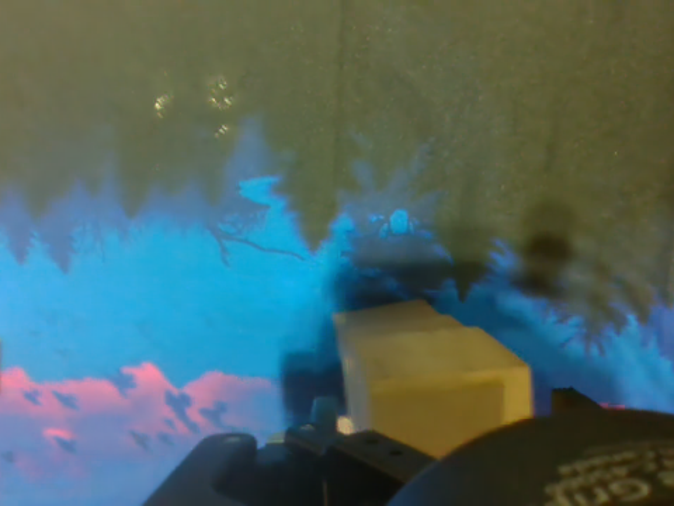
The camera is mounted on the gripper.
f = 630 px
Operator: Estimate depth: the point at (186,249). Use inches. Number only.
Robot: 15
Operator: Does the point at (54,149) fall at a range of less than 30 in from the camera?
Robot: yes
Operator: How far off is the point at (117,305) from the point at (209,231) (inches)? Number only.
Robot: 3
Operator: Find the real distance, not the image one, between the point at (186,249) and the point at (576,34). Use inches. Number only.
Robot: 11
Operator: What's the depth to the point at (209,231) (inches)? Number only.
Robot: 15
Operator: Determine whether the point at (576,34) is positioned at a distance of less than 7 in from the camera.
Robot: no
